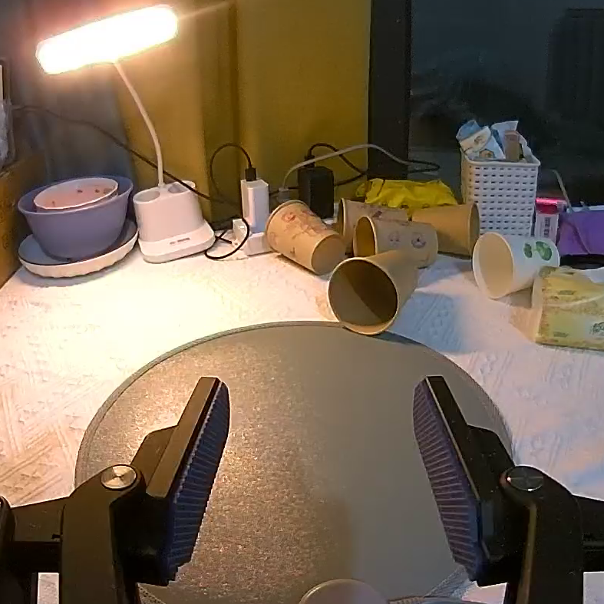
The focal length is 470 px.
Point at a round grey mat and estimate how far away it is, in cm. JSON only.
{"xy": [295, 429], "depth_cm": 33.0}
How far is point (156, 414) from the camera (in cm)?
34.2
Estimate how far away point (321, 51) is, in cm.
56.9
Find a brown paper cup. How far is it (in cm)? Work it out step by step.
Location: (372, 290)
Opposite edges: (329, 302), (415, 287)
Size in the image = sqrt((415 - 329)^2 + (302 - 287)^2) = 87 px
Physical size ≈ 8.2 cm
Distance from the camera = focal length * physical size / size in the image = 470 * 8.2 / 87 = 44.3 cm
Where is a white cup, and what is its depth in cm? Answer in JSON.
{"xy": [507, 265], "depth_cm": 46.2}
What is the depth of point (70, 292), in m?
0.510
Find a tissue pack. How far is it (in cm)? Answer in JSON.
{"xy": [595, 317], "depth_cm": 37.5}
